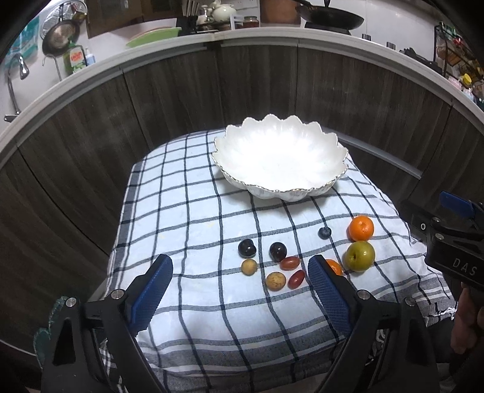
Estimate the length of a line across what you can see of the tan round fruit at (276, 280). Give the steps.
Physical size ≈ 2.7 cm
Edges: (266, 285), (285, 276)
Size in pixels = √((285 - 266)² + (285 - 276)²) = 21 px
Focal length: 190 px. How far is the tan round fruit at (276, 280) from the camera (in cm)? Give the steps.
Depth = focal length · physical size / size in pixels = 190 · 2.7 / 21 = 24.4 cm
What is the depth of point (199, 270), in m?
0.266
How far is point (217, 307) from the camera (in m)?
0.226
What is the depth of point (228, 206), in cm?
34.8
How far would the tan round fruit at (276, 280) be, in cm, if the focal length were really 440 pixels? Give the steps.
Depth = focal length · physical size / size in pixels = 440 · 2.7 / 21 = 56.6 cm
